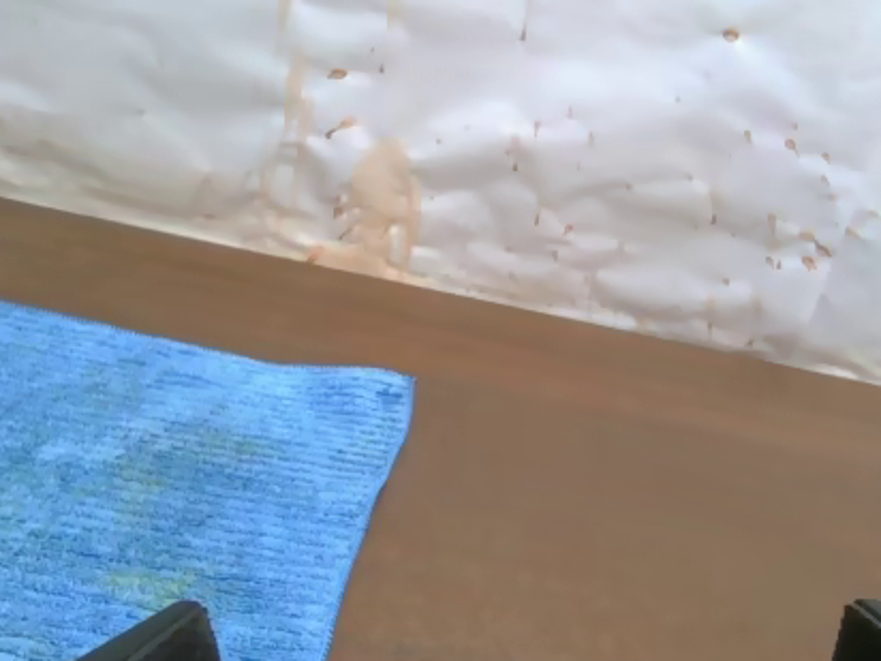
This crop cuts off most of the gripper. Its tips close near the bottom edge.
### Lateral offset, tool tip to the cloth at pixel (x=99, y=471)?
21.4 cm left

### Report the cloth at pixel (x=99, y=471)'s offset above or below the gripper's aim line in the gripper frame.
11.2 cm down

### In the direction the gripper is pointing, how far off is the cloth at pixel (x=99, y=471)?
19.8 cm

